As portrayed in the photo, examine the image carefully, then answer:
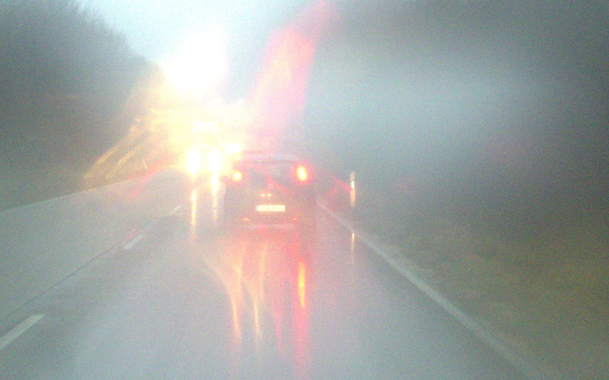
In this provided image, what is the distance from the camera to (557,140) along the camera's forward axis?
3018 cm

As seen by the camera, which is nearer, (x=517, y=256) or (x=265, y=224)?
(x=517, y=256)

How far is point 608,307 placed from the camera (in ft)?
43.3

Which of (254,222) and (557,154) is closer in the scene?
(254,222)

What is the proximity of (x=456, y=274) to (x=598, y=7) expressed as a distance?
20.8m

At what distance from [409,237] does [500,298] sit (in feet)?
30.5

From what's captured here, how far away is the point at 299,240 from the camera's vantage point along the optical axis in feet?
76.4

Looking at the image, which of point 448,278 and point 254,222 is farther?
point 254,222

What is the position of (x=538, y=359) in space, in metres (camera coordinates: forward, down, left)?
(10.41, 1.29, -1.79)

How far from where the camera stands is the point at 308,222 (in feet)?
76.5

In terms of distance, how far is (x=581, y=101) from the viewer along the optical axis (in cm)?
3368

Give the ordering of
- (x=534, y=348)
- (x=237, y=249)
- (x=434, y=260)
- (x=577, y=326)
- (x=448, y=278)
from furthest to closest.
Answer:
(x=237, y=249) → (x=434, y=260) → (x=448, y=278) → (x=577, y=326) → (x=534, y=348)

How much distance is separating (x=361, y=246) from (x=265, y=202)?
1179cm

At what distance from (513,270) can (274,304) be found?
25.6 feet

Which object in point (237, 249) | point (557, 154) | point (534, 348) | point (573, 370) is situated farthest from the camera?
point (557, 154)

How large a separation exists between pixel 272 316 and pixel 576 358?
43.3ft

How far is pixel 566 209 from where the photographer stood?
3020 cm

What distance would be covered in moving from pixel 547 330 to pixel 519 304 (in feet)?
5.23

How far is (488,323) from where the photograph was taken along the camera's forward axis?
12538mm

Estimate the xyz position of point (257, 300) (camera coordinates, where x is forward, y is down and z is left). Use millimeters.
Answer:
(23308, 1896, 814)

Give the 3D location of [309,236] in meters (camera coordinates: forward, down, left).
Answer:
(23.31, 0.79, -0.09)

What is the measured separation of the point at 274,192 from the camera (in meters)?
23.3

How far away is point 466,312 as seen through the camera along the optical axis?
43.5 ft
